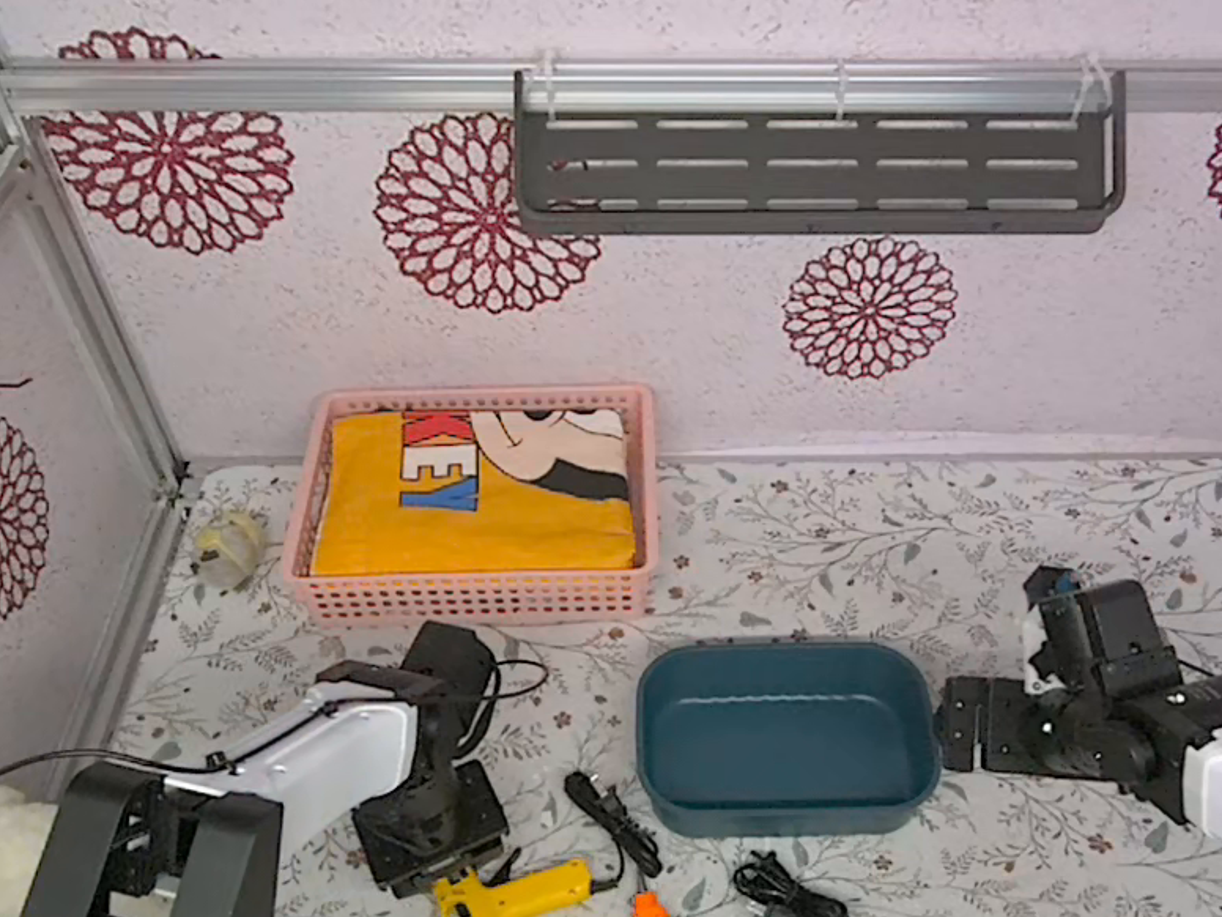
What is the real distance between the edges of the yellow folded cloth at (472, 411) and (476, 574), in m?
0.20
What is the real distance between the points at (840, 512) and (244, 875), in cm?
82.2
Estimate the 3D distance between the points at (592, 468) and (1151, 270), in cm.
57.1
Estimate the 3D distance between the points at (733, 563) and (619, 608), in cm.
14.0
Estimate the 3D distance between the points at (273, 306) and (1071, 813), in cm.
86.6
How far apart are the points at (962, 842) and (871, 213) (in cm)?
52.1
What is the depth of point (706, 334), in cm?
117.5
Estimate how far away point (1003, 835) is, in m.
0.97
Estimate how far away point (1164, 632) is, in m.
1.10
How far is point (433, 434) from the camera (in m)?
1.17
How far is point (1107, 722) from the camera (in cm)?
69.2
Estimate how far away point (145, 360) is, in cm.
117.8
